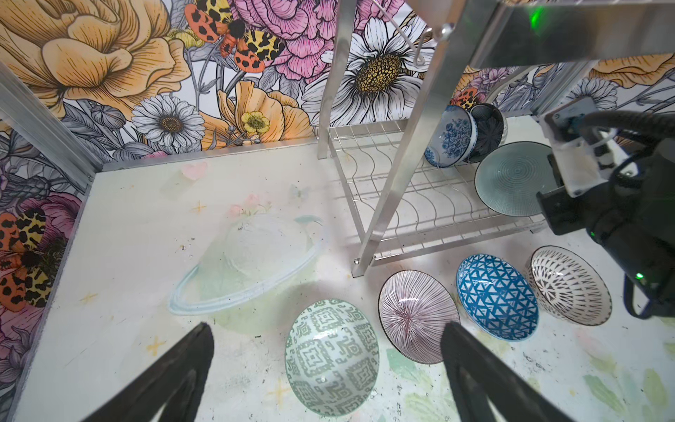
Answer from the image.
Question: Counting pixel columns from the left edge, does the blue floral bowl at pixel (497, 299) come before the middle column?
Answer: No

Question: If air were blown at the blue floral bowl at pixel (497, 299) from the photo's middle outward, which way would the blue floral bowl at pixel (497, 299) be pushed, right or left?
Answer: Right

